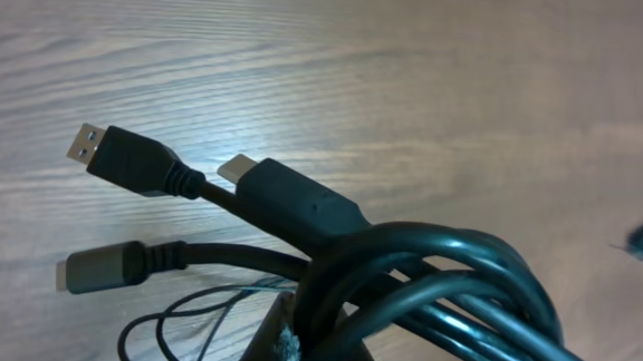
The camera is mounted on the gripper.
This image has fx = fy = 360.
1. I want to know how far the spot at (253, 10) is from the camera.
Approximately 39.3 cm.
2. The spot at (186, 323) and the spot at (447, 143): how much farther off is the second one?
It's 13.5 cm deeper.
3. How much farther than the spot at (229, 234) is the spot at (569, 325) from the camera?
It's 17.7 cm farther away.
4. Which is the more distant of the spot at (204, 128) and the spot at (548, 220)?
It's the spot at (548, 220).
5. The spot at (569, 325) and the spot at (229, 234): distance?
Straight line: 52.5 cm.
